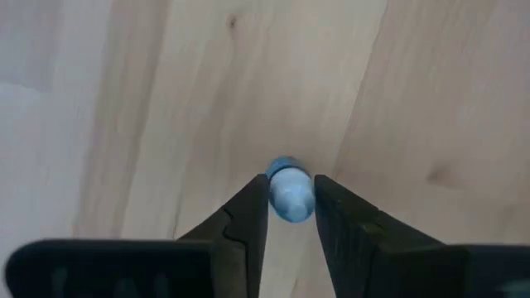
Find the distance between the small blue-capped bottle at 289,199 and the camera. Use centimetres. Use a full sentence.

The small blue-capped bottle at 289,199 has a depth from the camera of 9.5 centimetres.

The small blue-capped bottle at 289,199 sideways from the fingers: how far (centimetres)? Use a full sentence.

To be in line with the small blue-capped bottle at 289,199, the fingertips should slide 0.2 centimetres to the left.

